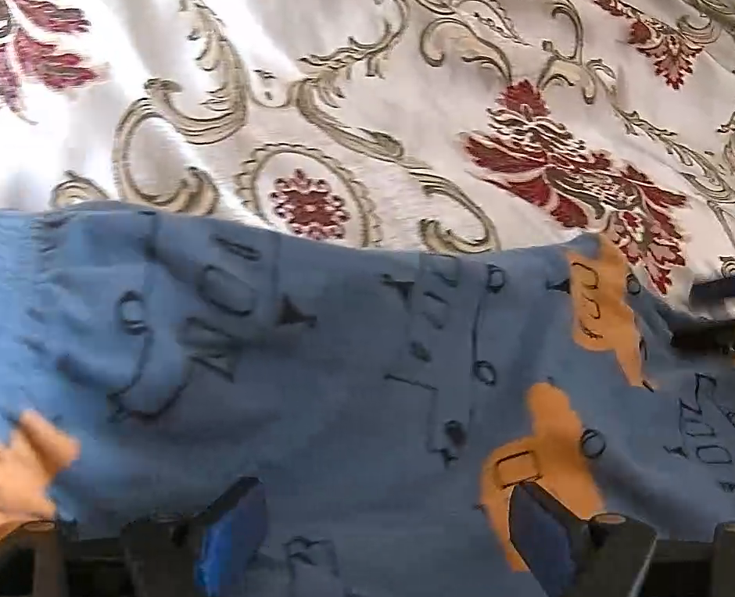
Find the distance between the blue pants at (304, 373) and the camera.
162 mm
Can you see a white bedspread?
yes
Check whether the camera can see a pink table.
no
